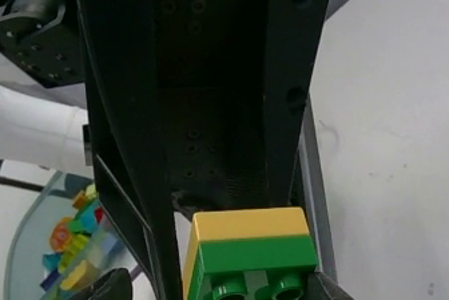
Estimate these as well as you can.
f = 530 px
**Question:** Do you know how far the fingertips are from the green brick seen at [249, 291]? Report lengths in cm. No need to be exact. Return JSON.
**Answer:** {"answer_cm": 1}

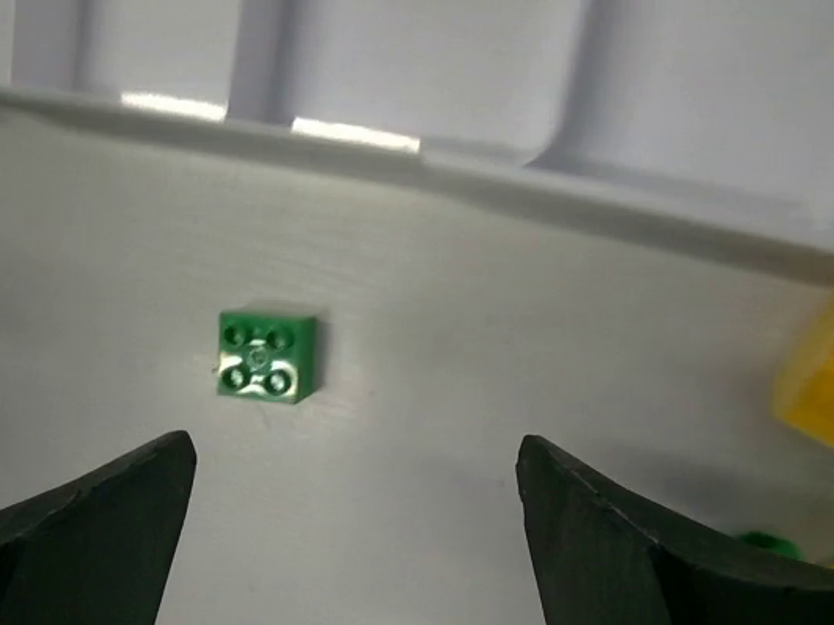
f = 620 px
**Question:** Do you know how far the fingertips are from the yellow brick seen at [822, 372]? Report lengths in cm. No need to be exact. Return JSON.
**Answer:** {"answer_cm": 15}

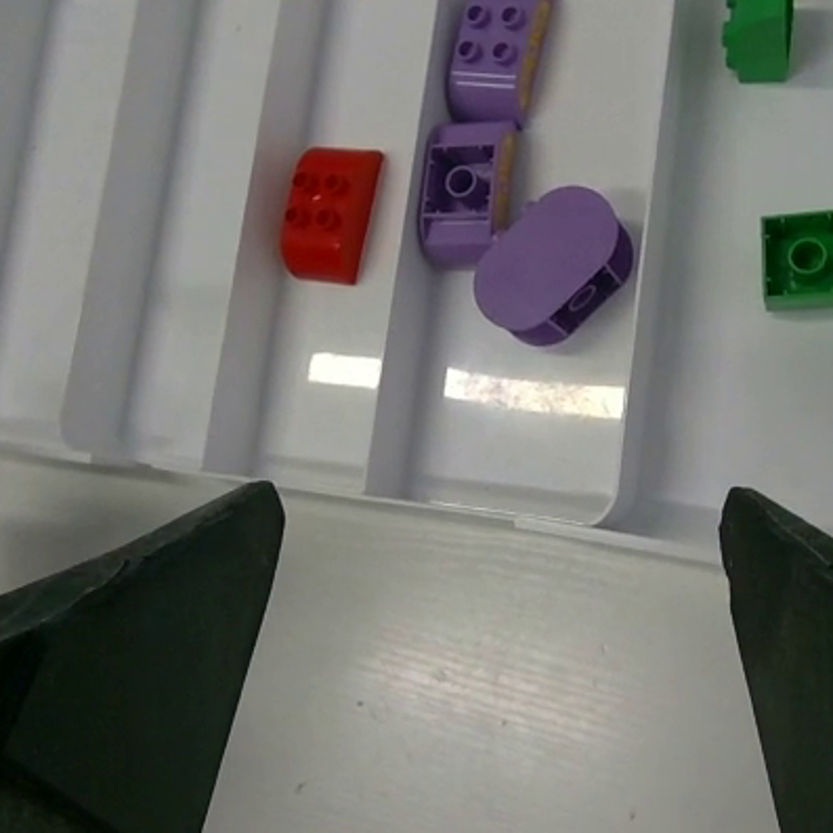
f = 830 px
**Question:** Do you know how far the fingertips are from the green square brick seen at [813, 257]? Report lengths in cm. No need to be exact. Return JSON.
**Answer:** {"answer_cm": 20}

